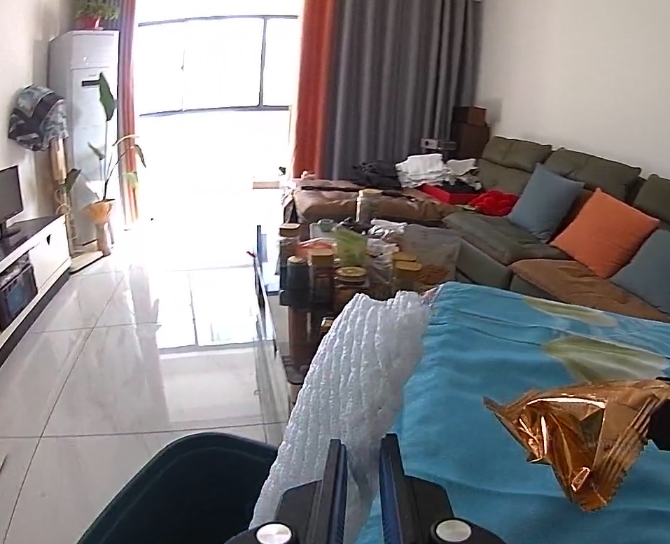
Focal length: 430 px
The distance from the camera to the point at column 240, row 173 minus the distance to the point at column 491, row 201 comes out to 1.4 m.
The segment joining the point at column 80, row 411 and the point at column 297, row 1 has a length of 3.5 m.
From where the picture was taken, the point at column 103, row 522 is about 0.2 m away.
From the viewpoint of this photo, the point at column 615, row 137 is 2.1 m away.
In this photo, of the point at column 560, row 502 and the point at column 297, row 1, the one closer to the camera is the point at column 560, row 502.
